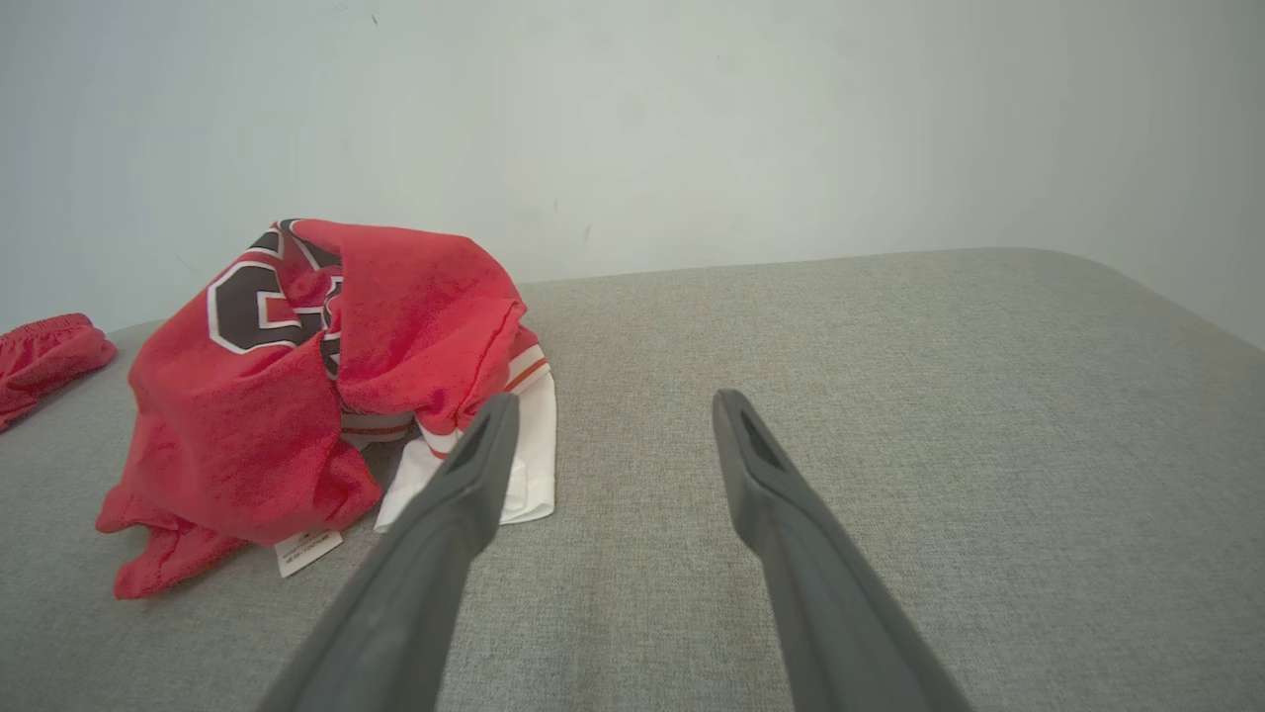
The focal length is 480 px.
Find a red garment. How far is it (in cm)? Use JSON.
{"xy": [353, 322], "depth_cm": 19.2}
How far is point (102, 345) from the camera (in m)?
0.406
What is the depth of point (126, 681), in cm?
17.1
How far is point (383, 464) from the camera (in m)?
0.238
